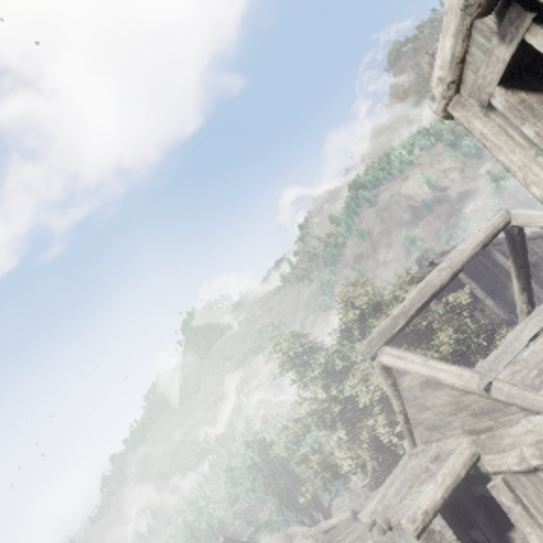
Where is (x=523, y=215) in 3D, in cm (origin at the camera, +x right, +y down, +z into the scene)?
(572, -151, 1589)

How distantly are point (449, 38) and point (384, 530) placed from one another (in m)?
13.1

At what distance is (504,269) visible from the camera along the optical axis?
3802 cm

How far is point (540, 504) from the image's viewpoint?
1373 centimetres

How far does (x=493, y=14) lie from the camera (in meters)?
6.26

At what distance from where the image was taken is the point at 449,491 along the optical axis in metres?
14.4

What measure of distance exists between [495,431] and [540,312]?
2.53 meters

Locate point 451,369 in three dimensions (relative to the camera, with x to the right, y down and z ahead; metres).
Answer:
(3.34, 1.81, 13.26)

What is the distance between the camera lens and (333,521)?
38109 millimetres

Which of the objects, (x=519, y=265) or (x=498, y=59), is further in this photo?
(x=519, y=265)

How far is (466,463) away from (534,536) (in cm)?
168

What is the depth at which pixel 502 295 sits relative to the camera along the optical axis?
3750 centimetres

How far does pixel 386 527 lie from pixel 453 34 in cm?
1277

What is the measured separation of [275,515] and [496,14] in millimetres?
46360

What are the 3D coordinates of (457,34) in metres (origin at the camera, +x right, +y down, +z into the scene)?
(1.87, -2.55, 6.66)

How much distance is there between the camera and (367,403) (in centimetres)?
2499

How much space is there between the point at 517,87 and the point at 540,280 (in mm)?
33343

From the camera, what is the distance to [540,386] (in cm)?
1157

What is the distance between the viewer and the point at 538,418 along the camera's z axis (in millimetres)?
11694
